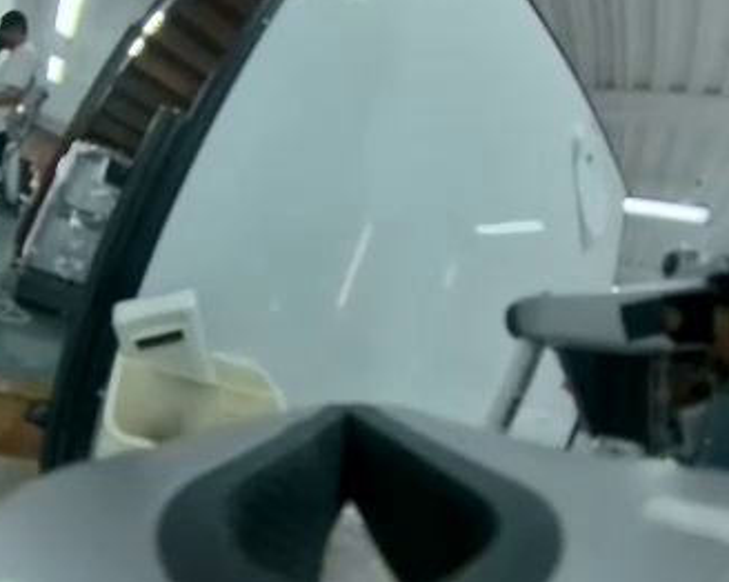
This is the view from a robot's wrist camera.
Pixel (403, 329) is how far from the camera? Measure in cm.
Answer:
40.3 cm
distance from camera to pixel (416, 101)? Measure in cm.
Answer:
35.3 cm
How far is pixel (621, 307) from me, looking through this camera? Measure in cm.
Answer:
14.3 cm
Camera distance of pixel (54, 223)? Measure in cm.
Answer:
154.7 cm
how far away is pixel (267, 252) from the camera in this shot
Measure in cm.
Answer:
28.6 cm
